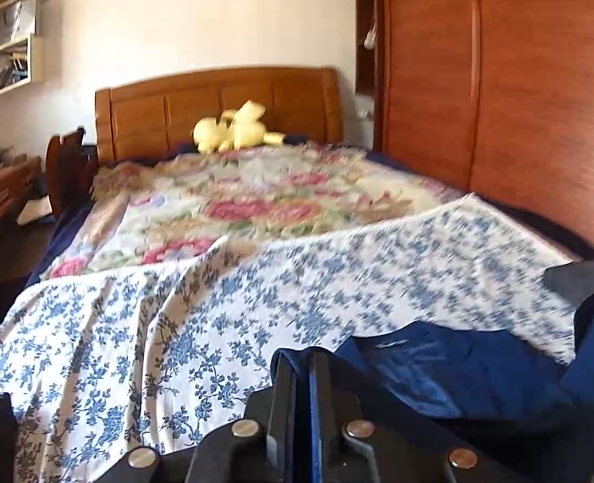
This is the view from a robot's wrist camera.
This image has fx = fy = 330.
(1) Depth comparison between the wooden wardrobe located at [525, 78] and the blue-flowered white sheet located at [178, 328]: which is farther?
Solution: the wooden wardrobe
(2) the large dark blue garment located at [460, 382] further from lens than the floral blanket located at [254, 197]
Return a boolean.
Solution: false
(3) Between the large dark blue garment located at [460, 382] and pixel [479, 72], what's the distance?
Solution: 115.2cm
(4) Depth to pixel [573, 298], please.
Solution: 49.4cm
